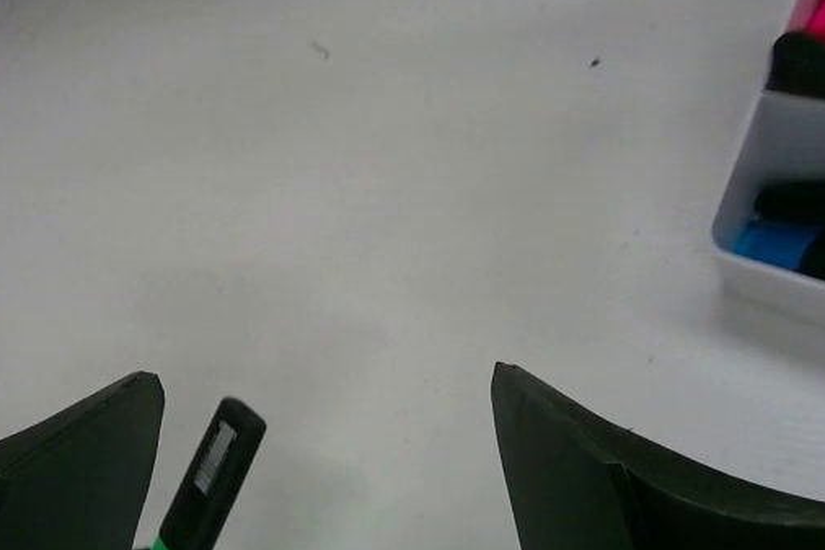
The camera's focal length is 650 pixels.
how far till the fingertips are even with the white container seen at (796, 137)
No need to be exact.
9 centimetres
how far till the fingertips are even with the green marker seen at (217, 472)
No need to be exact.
3 centimetres
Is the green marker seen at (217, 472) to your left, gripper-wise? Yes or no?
Yes
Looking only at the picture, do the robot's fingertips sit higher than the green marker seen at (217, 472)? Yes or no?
Yes
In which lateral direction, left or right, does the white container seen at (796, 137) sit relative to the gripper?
Right
